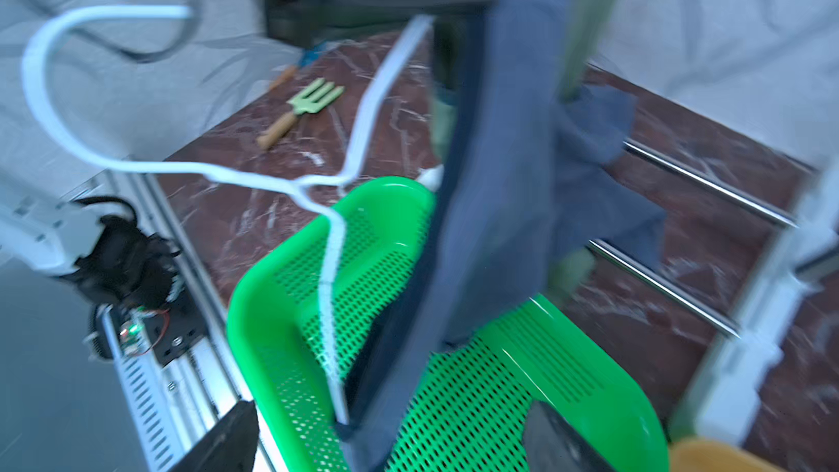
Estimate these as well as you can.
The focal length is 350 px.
### am i left of the green basket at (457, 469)
Return JSON.
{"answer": true}

### Please tell me the depth of the green basket as seen from the camera. Report lengths in centimeters. Return JSON.
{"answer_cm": 35.1}

### The green basket relative to the end effector axis, up/down, as seen from the wrist camera (centimeters)? Return JSON. Positive means up.
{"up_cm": -28.1}

